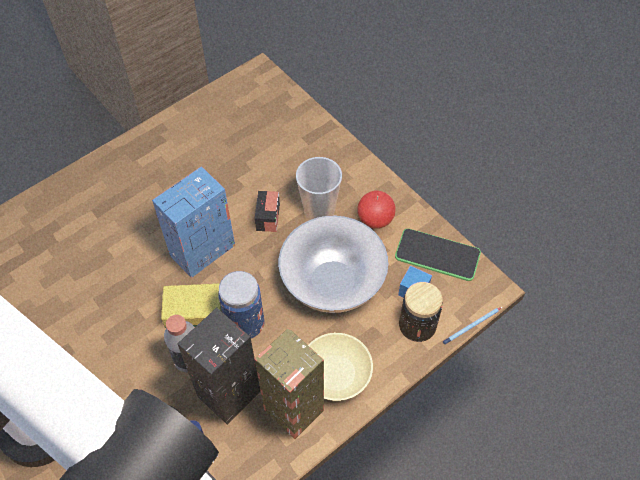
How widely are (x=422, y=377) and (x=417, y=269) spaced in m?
0.186

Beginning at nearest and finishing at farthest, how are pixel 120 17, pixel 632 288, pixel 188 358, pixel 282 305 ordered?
pixel 188 358 < pixel 282 305 < pixel 120 17 < pixel 632 288

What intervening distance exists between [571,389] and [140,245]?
1.393 meters

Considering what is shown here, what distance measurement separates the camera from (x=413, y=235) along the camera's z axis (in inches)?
56.40

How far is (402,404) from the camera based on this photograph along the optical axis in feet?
7.311

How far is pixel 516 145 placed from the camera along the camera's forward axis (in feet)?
8.933

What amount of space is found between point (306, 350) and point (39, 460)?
45.8 cm

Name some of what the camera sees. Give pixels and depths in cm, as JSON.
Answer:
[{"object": "bowl", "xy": [333, 263], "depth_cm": 140.7}]

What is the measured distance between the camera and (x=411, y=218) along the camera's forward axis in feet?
4.798

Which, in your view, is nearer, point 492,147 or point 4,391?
point 4,391

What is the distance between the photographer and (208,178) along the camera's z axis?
129.3 cm

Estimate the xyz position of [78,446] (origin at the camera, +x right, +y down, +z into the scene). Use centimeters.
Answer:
(-18.4, 15.8, 59.9)

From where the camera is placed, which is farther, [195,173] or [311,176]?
[311,176]

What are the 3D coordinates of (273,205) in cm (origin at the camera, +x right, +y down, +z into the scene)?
(-8.5, -6.3, 142.7)

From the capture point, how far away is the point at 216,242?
4.517 ft

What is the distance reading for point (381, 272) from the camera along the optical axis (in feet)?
4.421

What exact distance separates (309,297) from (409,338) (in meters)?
0.186

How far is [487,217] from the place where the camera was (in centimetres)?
256.5
